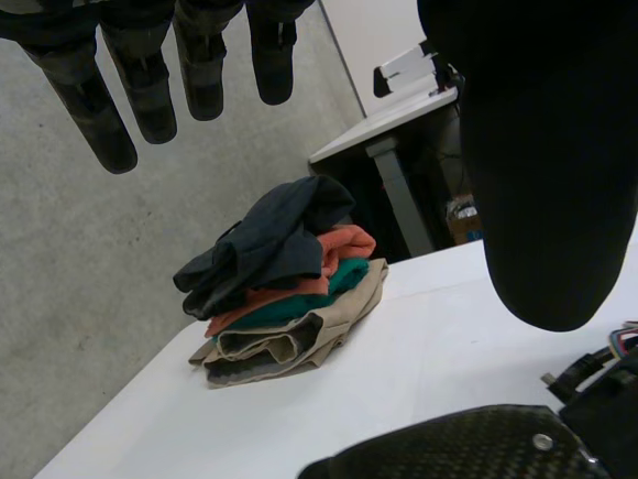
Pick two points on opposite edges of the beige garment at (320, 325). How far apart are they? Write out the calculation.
Real span ≈ 26.1 cm
Opposite edges: (208, 379), (381, 296)
Apparent span = √((381 − 208)² + (379 − 296)²) = 192 px
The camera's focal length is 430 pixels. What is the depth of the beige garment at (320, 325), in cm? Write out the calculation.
Distance from the camera = focal length × real span / apparent span = 430 × 26.1 / 192 = 58.5 cm
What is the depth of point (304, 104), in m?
1.84
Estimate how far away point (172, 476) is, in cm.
45.2
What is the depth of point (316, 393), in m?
0.47
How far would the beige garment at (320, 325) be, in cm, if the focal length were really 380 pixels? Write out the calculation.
Distance from the camera = focal length × real span / apparent span = 380 × 26.1 / 192 = 51.7 cm
